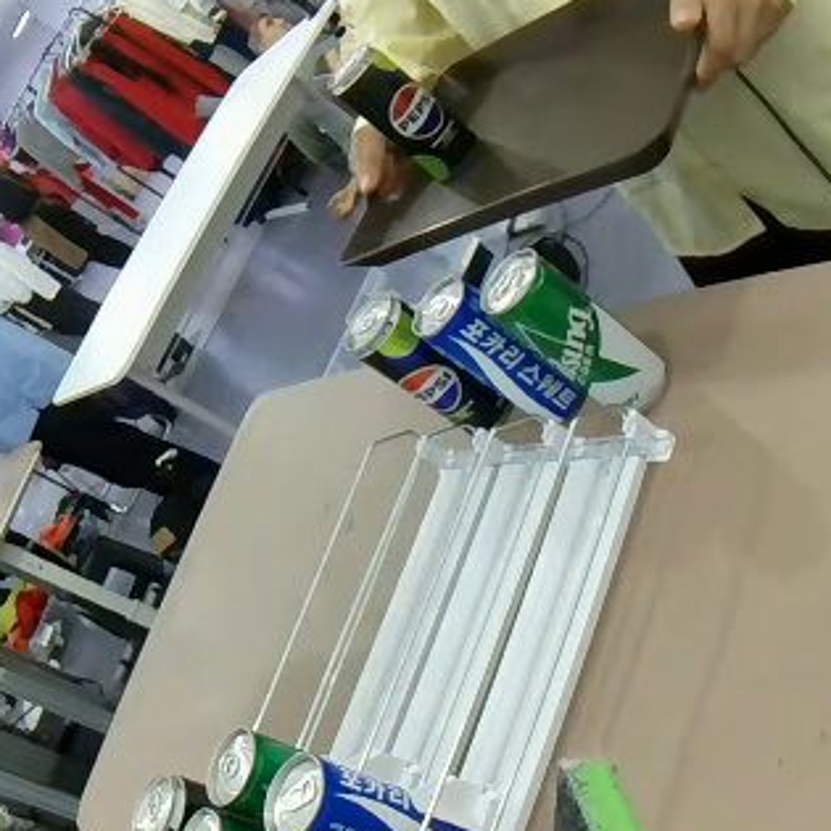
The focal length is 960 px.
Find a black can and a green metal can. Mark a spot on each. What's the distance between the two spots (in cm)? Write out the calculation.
Black can: pixel (428, 127), depth ≈ 65.5 cm
Green metal can: pixel (246, 761), depth ≈ 57.0 cm
Gap in the image plane ≈ 45.0 cm
Depth gap = 65.5 - 57.0 = 8.5 cm
Distance = sqrt(gap in the image plane^2 + depth gap^2) = sqrt(45.0^2 + 8.5^2) = 45.8 cm
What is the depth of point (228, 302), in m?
4.46
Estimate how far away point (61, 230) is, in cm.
406.2
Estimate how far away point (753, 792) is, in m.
0.45
